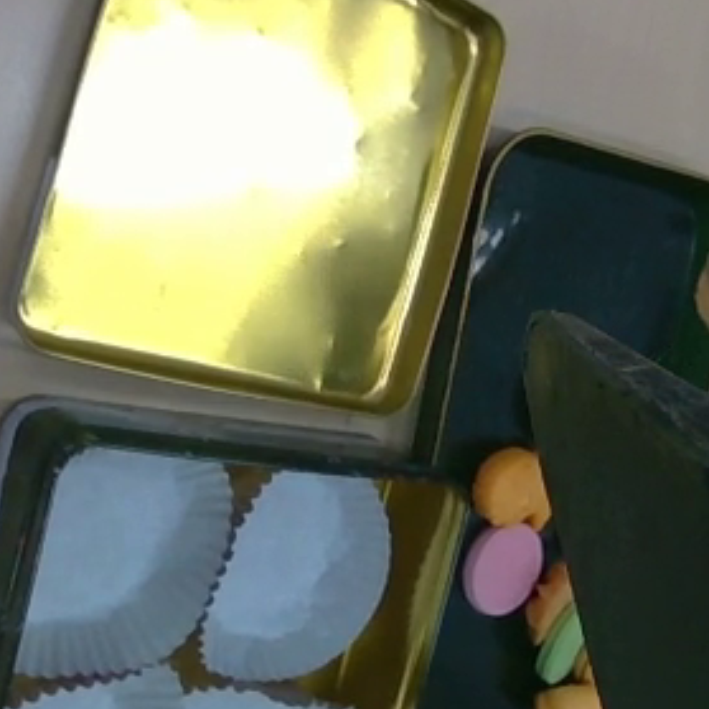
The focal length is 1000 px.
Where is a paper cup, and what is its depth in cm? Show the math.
Location: (306, 575)
Endpoints: (265, 679), (341, 479)
Apparent size = sqrt((341 - 265)^2 + (679 - 479)^2) = 214 px
Physical size ≈ 8.0 cm
Distance from the camera = focal length * physical size / apparent size = 1000 * 8.0 / 214 = 37.4 cm
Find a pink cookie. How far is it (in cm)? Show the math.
Location: (504, 557)
Endpoints: (503, 529), (503, 613)
Apparent size = 613 - 529 = 84 px
Physical size ≈ 4.0 cm
Distance from the camera = focal length * physical size / apparent size = 1000 * 4.0 / 84 = 47.6 cm
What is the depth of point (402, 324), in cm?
41.8
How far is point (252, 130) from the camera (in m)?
0.371
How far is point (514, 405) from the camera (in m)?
0.459
